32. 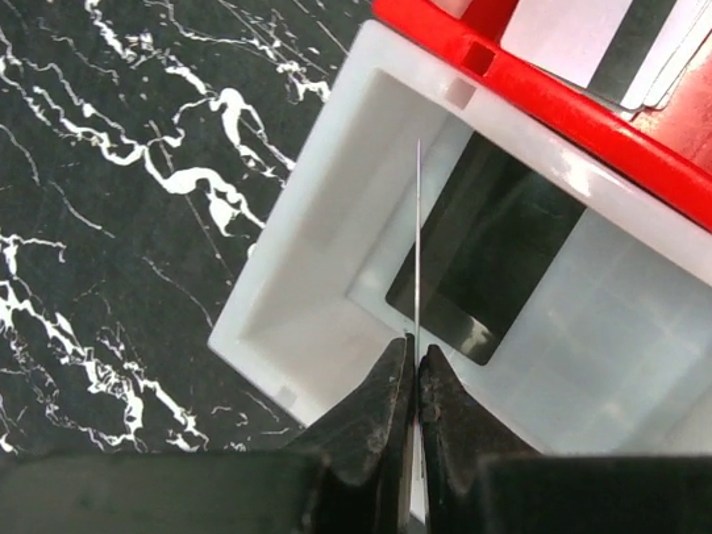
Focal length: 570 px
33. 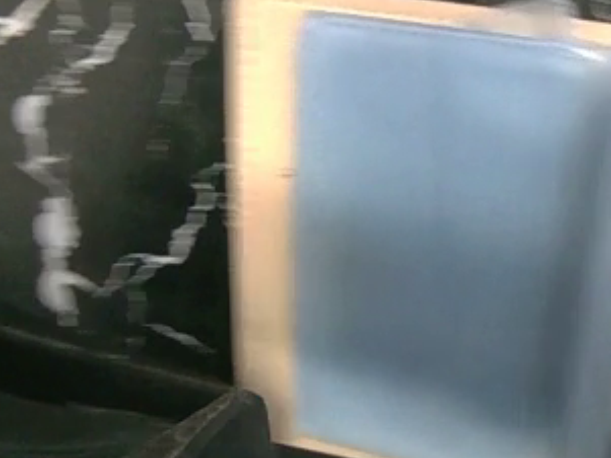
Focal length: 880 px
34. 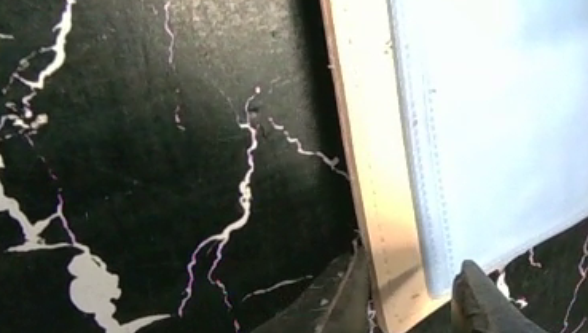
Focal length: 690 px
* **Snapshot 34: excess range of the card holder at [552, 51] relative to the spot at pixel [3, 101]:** 3.5 cm.
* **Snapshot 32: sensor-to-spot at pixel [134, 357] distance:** 33.5 cm.
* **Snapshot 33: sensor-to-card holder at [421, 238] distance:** 18.2 cm.
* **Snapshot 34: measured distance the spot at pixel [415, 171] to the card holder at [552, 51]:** 4.3 cm.
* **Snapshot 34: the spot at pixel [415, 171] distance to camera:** 14.7 cm.
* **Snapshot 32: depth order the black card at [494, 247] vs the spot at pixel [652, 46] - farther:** The black card at [494, 247].
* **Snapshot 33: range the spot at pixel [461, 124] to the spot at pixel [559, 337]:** 4.8 cm.
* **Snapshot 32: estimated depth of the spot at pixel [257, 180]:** 27.9 cm.
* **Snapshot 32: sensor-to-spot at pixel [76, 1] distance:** 31.3 cm.
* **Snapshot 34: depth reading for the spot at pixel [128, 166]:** 12.9 cm.
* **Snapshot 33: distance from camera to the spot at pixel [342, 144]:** 18.3 cm.
